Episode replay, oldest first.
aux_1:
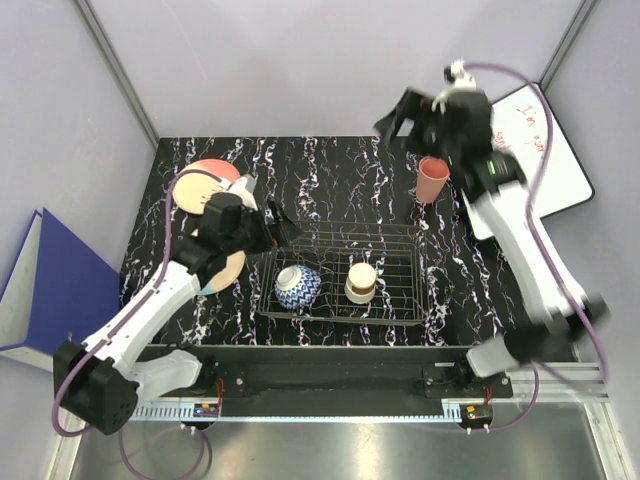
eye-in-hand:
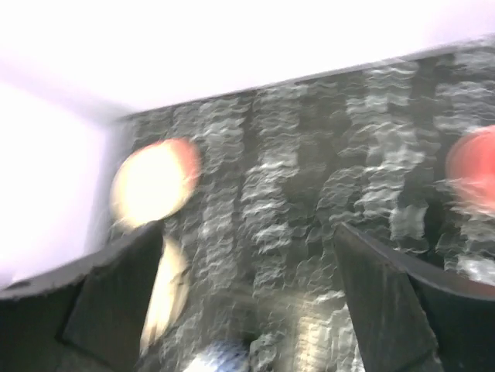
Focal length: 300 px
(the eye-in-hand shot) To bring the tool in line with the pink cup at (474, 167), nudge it right.
